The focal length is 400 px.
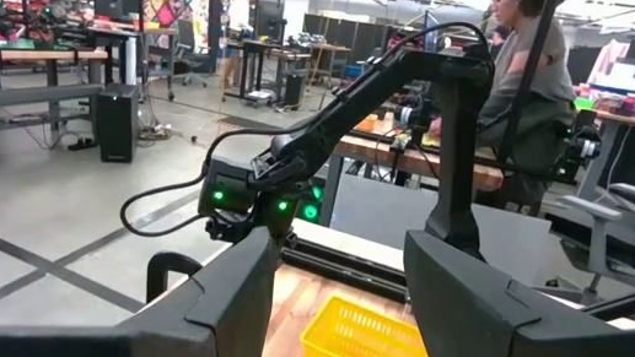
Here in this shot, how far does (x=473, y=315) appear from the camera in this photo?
0.236 ft

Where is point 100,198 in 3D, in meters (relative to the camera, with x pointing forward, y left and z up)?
(2.735, 1.522, -0.138)

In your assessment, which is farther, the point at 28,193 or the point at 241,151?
the point at 241,151

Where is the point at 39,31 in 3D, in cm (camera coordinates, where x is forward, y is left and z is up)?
(341.3, 243.9, 129.5)

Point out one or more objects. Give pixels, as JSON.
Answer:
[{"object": "person", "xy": [527, 42]}]

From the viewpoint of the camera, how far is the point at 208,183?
49.7 cm

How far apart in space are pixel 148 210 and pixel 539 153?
2327 mm

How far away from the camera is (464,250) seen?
608 millimetres

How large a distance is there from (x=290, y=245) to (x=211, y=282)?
59.3cm

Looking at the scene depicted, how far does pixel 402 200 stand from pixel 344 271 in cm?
95.0

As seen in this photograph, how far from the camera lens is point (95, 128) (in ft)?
11.39

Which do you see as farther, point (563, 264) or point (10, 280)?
point (563, 264)

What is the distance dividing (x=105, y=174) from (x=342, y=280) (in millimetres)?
2974

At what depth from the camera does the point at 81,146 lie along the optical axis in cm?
357.5

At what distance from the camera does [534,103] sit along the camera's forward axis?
1.51m

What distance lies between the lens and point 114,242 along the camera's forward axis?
2232mm

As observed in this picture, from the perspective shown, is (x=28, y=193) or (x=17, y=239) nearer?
(x=17, y=239)

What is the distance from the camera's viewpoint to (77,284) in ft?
6.06
